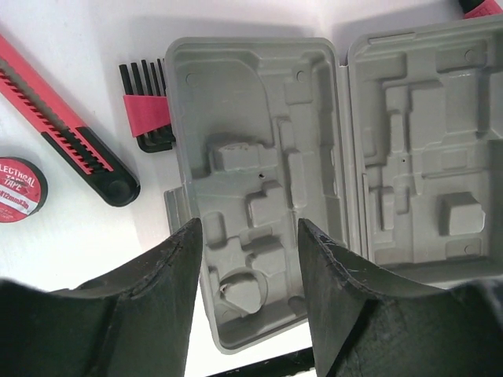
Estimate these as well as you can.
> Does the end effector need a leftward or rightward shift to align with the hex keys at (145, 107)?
Left
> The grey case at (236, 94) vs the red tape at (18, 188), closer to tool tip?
The grey case
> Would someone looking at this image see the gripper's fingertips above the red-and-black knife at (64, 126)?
No
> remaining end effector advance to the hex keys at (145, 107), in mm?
Around 96 millimeters
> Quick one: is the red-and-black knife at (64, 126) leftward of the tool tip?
Yes
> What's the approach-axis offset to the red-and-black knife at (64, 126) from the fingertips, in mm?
Around 76 millimeters
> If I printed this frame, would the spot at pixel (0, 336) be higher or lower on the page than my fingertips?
Lower
